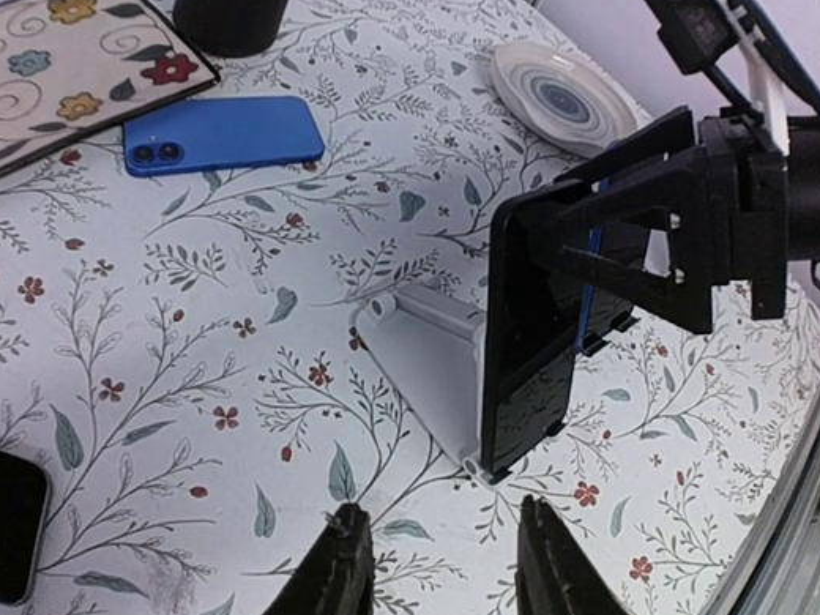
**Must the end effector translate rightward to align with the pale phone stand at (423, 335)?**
no

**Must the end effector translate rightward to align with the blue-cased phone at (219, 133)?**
no

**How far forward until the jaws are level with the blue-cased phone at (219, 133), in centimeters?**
29.6 cm

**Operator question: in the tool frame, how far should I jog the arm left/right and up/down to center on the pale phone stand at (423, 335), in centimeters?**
left 1.4 cm / down 9.4 cm

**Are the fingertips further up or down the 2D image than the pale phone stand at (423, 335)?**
down

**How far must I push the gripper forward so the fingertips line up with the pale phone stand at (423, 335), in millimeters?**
204 mm

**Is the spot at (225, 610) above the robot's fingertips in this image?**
no

